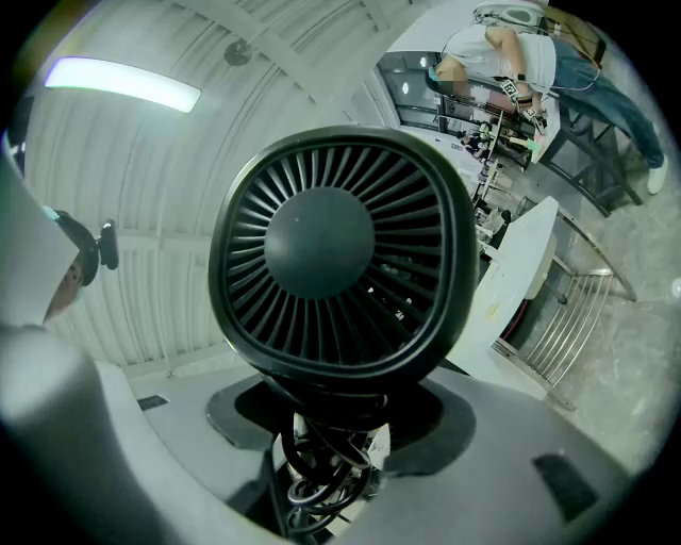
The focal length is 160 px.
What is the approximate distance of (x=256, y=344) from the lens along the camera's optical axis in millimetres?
60

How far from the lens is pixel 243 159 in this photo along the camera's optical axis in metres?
1.160

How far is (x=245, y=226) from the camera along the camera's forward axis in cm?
7.0

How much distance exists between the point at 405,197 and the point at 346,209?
0.025m

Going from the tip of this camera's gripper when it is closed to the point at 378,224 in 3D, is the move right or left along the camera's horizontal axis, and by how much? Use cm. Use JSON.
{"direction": "right", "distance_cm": 2.2}

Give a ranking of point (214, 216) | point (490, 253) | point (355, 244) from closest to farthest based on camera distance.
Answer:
point (355, 244), point (490, 253), point (214, 216)

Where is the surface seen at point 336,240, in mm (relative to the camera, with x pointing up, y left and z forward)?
(13, 2, 60)

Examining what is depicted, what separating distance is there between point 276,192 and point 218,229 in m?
0.035

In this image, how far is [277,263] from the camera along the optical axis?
0.210ft

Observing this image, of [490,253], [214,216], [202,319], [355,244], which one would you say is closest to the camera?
[355,244]

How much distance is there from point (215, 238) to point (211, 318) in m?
2.347

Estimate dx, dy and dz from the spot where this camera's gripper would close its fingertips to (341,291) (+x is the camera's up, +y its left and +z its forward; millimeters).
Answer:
(47, -7, -47)

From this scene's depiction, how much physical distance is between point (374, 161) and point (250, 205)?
63mm

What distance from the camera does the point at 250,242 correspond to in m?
0.069

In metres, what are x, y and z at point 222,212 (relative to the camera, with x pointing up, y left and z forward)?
(0.032, 0.061, 0.069)

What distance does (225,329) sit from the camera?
0.202 feet

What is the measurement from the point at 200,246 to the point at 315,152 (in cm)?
177.8

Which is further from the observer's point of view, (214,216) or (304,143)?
(214,216)

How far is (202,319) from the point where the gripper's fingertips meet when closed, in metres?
2.321

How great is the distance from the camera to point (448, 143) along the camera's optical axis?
12.629 ft

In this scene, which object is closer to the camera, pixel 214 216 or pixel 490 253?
pixel 490 253

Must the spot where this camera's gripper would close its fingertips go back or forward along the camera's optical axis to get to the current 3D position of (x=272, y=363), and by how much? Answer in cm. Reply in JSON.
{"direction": "back", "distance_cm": 5.0}

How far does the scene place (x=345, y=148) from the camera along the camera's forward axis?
61 mm

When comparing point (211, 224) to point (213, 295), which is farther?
point (211, 224)

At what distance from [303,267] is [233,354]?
2.860 meters

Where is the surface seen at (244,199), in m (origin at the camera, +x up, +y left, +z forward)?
(0.038, 0.049, 0.070)

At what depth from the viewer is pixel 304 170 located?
0.065 meters
